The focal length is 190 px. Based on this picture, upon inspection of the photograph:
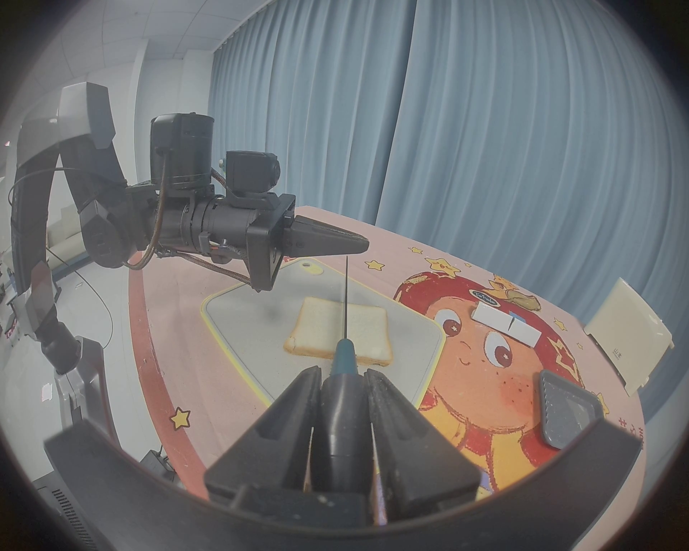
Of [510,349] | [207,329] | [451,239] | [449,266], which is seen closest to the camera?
[207,329]

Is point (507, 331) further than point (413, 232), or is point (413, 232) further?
point (413, 232)

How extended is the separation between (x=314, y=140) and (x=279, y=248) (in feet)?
4.470

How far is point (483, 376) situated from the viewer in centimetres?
16.3

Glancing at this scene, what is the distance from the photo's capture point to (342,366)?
82 millimetres

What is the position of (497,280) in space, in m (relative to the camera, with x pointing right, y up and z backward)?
(0.374, -0.012, -0.375)

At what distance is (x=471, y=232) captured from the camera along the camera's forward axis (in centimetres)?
79.3

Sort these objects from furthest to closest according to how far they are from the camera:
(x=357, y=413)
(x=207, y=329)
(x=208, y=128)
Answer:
(x=207, y=329)
(x=208, y=128)
(x=357, y=413)

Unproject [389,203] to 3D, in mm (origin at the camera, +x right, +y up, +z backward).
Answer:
(248, 391, -964)

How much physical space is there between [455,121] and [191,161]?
1061 millimetres

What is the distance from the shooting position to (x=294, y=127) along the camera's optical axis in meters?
1.166

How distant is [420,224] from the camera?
3.032ft

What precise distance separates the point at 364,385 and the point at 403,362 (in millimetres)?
117

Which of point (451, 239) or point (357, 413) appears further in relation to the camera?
point (451, 239)

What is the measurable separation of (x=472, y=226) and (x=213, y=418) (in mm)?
1051

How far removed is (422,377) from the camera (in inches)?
6.28

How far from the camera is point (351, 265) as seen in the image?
1.096 feet

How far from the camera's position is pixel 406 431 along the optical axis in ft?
0.154

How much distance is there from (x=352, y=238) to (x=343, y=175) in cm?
109.2

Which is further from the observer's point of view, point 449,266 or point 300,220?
point 449,266

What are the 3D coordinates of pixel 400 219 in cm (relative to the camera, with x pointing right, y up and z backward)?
(31.6, 31.3, -99.5)

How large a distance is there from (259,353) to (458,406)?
0.197 m

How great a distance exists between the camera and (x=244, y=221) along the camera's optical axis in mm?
129
